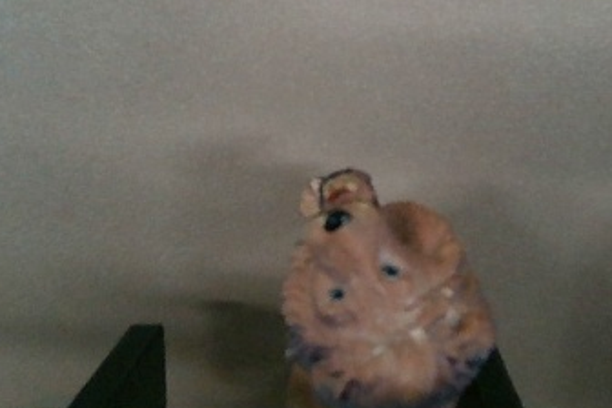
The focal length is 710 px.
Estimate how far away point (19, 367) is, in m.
0.166
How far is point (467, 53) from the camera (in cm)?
15.8
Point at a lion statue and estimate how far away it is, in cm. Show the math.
Position in the image: (388, 314)
Endpoints: (285, 360), (487, 360)
Apparent span = 487 - 285 = 202 px
True span ≈ 3.1 cm
Distance from the camera = focal length · true span / apparent span = 710 · 3.1 / 202 = 10.9 cm
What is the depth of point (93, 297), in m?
0.164
